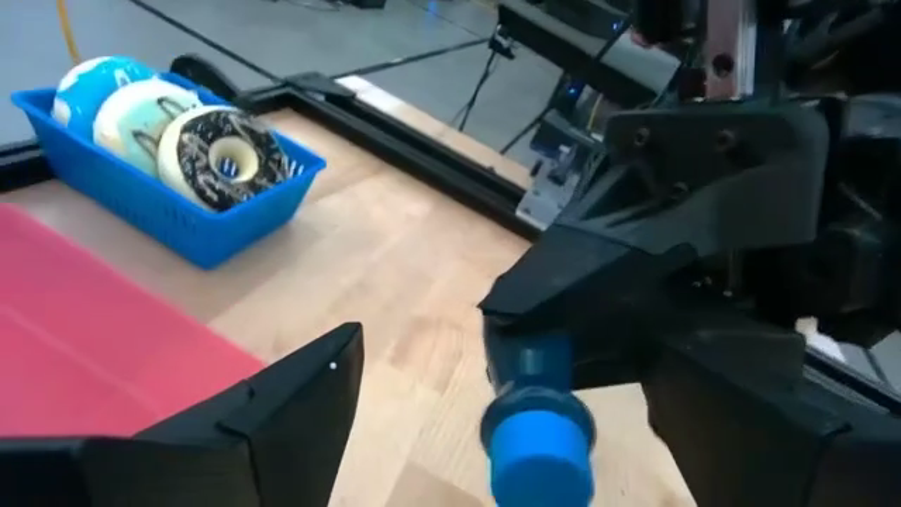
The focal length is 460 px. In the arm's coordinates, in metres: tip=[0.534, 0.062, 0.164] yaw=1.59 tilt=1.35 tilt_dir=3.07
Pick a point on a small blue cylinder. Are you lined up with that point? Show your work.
Small blue cylinder: pixel (539, 449)
Spot straight below the gripper: (496, 339)
Gap right in the image ≈ 0.002 m
Gap up in the image ≈ -0.033 m
Image right, in the arm's axes = (cos(yaw), sin(yaw)) = (cos(1.59), sin(1.59)) = (-0.019, 1.000)
Image up, in the arm's axes = (-sin(yaw), cos(yaw)) = (-1.000, -0.019)
Move = gap right × image right + gap up × image up = 0.002 × (-0.019, 1.000) + (-0.033) × (-1.000, -0.019) = (0.033, 0.003) m
New position = tip + move = (0.534, 0.062) + (0.033, 0.003) = (0.567, 0.065) m
Distance to move = √(0.033² + 0.003²) = 0.033 m
Lined up (within 0.02 m)? 0.033 ≥ 0.02, so no
